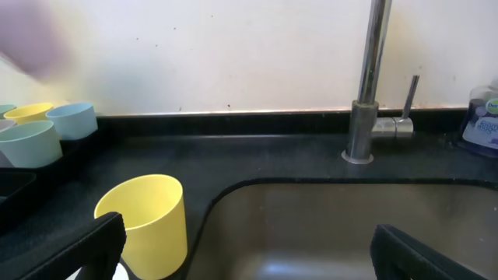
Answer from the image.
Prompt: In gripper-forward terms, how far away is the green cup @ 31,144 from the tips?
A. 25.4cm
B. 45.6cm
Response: A

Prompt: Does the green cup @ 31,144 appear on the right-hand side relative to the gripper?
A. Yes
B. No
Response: B

